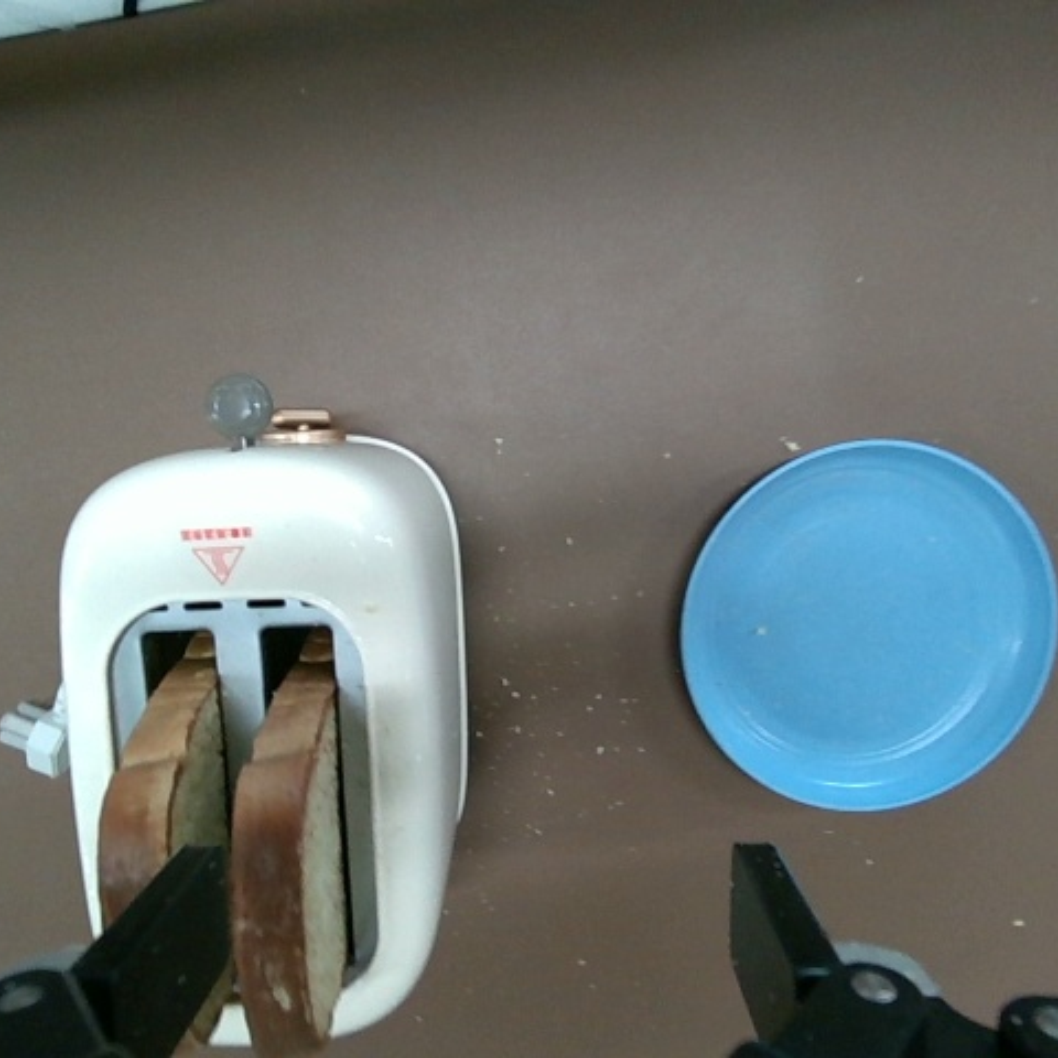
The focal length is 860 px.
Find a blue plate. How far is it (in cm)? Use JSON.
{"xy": [873, 622], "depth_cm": 46.3}
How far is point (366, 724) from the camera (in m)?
0.303
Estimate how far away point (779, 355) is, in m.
0.450
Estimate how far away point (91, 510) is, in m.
0.291
